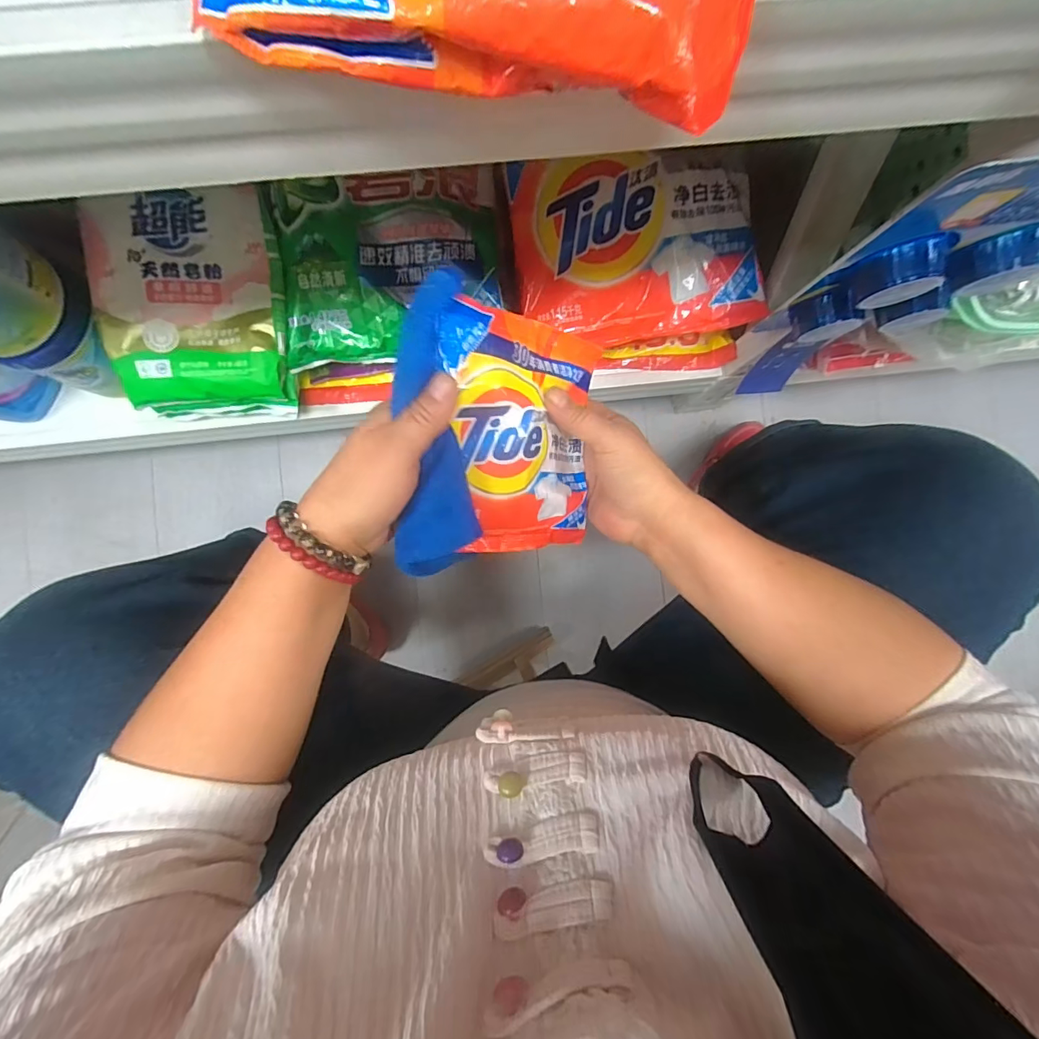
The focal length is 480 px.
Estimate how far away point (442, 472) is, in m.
0.28
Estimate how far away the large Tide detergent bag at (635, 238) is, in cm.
50.1
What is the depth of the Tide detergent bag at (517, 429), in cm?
34.0
